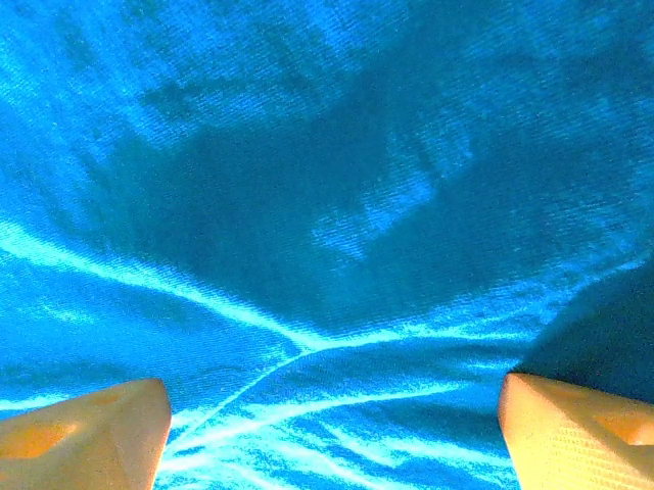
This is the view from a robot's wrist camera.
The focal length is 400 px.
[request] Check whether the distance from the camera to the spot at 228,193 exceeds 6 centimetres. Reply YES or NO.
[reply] YES.
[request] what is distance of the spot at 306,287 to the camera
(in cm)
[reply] 8.9 centimetres or so.
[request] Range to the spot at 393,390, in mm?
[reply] Estimated at 100 millimetres.
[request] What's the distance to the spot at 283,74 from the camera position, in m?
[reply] 0.071 metres from the camera.
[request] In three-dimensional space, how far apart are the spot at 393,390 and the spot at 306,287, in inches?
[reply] 1.4 inches
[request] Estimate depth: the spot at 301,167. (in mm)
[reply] Looks like 78 millimetres.
